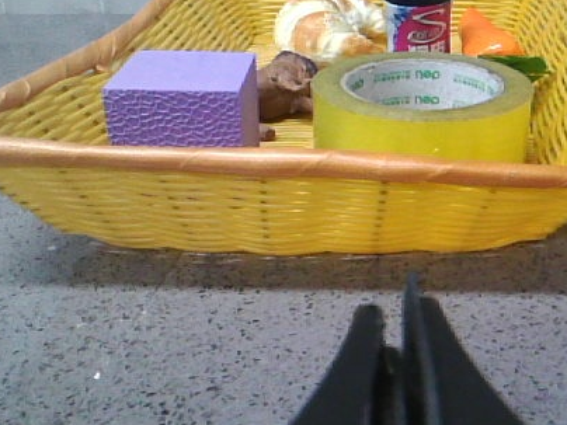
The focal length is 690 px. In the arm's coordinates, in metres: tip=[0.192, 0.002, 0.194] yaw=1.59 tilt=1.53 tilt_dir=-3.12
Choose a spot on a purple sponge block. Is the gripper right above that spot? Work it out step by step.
Purple sponge block: pixel (180, 98)
Where the gripper would land: below the image
Offset right in the image ≈ -0.100 m
Offset up in the image ≈ 0.209 m
Image right, in the arm's axes = (cos(yaw), sin(yaw)) = (cos(1.59), sin(1.59)) = (-0.019, 1.000)
Image up, in the arm's axes = (-sin(yaw), cos(yaw)) = (-1.000, -0.019)
Move = offset right × image right + offset up × image up = -0.100 × (-0.019, 1.000) + 0.209 × (-1.000, -0.019) = (-0.207, -0.104) m
Goal = tip + move = (0.192, 0.002) + (-0.207, -0.104) = (-0.015, -0.102) m
Distance to move = √((-0.207)² + (-0.104)²) = 0.232 m
Lined up (within 0.02 m)? 0.232 ≥ 0.02, so no
